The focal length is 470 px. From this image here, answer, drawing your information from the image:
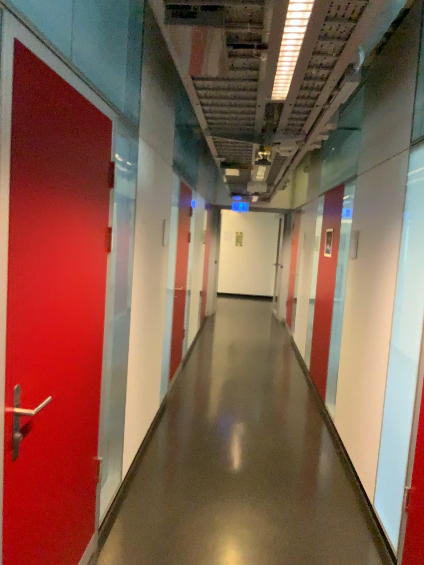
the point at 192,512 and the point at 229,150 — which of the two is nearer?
the point at 192,512

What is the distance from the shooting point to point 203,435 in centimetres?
379

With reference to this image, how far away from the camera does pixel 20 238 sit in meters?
1.34

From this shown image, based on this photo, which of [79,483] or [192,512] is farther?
[192,512]

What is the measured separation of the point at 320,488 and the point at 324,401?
1.47 metres

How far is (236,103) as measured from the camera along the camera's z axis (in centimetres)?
255

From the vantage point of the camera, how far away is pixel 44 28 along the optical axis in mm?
2328

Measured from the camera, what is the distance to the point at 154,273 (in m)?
3.54

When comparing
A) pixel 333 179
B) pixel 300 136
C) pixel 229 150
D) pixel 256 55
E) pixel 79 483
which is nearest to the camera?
pixel 256 55

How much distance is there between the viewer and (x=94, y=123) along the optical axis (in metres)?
1.94

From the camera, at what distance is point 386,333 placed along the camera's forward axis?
2.67 metres

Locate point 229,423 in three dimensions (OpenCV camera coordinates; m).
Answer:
(0.16, 1.25, 4.03)

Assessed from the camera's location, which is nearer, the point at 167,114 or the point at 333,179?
the point at 167,114

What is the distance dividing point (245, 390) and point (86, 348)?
3.07 m

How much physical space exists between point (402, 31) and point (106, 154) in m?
1.90

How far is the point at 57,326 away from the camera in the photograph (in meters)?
1.69

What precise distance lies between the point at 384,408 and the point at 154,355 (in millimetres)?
1817

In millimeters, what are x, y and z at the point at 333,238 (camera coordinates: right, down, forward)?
(1170, -363, 4543)

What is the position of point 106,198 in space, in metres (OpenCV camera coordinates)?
(-0.48, -0.35, 2.15)

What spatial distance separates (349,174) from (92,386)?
2783 mm

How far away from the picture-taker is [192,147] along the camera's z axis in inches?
167

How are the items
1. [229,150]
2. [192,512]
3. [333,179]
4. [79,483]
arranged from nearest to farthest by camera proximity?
[79,483], [192,512], [229,150], [333,179]

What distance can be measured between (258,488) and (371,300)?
4.62 ft
